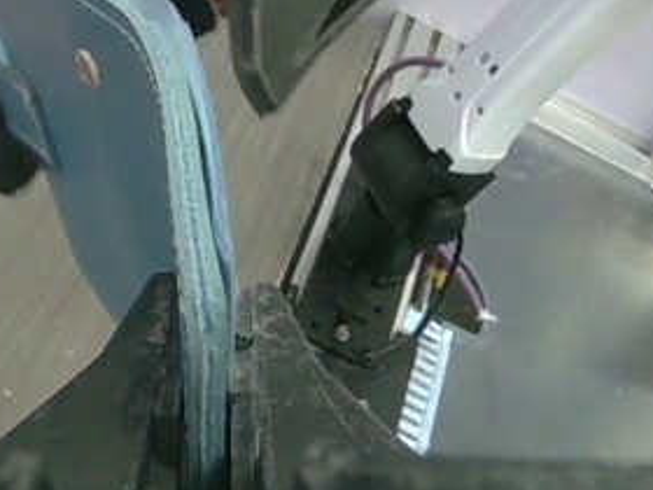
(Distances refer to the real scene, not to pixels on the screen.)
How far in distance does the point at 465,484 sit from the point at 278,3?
19.5cm

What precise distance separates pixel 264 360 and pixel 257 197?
678 mm

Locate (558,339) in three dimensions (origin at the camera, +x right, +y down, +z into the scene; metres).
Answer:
(0.179, 0.072, 0.825)

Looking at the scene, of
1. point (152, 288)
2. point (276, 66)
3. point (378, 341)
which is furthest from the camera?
point (378, 341)

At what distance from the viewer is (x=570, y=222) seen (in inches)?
36.09

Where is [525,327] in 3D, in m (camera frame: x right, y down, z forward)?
(0.153, 0.063, 0.817)

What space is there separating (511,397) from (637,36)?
1.252 feet

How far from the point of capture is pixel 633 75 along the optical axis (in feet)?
3.198

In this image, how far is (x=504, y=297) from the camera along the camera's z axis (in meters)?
0.828

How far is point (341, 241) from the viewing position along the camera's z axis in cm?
75.9

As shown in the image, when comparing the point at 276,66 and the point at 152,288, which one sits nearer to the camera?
the point at 152,288

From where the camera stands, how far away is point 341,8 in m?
0.250

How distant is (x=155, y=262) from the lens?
153 mm

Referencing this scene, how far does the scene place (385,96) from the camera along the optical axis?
0.913 meters

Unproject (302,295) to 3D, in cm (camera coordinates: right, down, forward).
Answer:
(-2.0, 3.5, 73.0)

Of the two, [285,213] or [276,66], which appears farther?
[285,213]

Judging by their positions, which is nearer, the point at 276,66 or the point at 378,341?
the point at 276,66

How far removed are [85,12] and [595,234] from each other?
0.822 m

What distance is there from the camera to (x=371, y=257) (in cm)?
74.6

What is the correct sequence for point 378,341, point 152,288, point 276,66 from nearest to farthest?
point 152,288 < point 276,66 < point 378,341

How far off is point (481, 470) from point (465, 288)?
778 millimetres

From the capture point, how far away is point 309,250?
0.764 meters

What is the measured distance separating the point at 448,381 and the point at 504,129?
0.653ft
